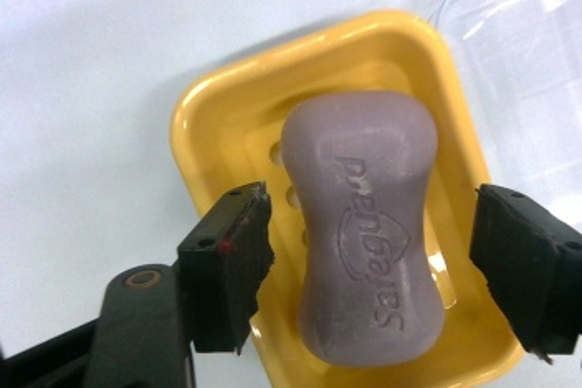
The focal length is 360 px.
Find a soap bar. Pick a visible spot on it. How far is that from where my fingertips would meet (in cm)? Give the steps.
Where the fingertips would meet: at (371, 204), depth ~ 11.2 cm
Soap bar: at (359, 136), depth ~ 10.6 cm
Forward = object depth - fingertip depth = 10.6 - 11.2 = -0.6 cm
Right of the fingertips ~ -0.4 cm
Down from the fingertips ~ -2.0 cm
Total distance = sqrt(forward**2 + right**2 + down**2) = sqrt((-0.6)**2 + (-0.4)**2 + (-2.0)**2) = 2.1 cm
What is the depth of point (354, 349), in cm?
11.5
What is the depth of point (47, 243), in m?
0.15
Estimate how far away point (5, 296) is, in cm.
15.2
